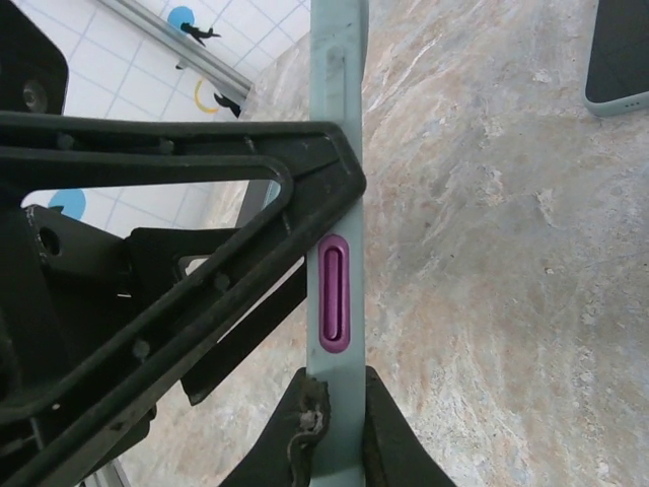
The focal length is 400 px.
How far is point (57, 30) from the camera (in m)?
0.654
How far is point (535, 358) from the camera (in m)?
0.186
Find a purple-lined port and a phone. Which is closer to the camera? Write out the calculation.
Purple-lined port: at (335, 249), depth ≈ 7.3 cm
Phone: at (616, 88), depth ≈ 19.7 cm
Compare the depths: 7.3 < 19.7
Answer: purple-lined port
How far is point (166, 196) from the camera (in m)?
0.745
